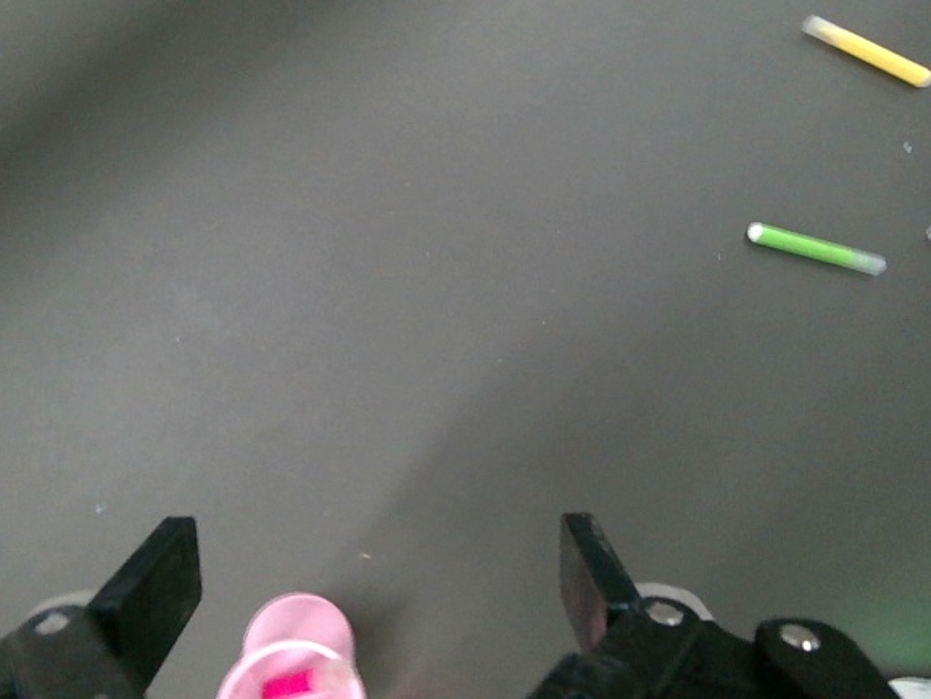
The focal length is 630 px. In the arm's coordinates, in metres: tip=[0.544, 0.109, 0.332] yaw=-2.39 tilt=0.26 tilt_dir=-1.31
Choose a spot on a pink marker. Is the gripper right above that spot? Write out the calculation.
Pink marker: pixel (331, 675)
Where the gripper would land: (358, 456)
Offset right in the image ≈ -0.020 m
Offset up in the image ≈ -0.133 m
Image right, in the arm's axes = (cos(yaw), sin(yaw)) = (cos(-2.39), sin(-2.39)) = (-0.731, -0.683)
Image up, in the arm's axes = (-sin(yaw), cos(yaw)) = (0.683, -0.731)
Move = offset right × image right + offset up × image up = -0.020 × (-0.731, -0.683) + (-0.133) × (0.683, -0.731) = (-0.076, 0.111) m
New position = tip + move = (0.544, 0.109) + (-0.076, 0.111) = (0.468, 0.220) m
Distance to move = √((-0.076)² + 0.111²) = 0.135 m
Lined up (within 0.02 m)? 0.135 ≥ 0.02, so no
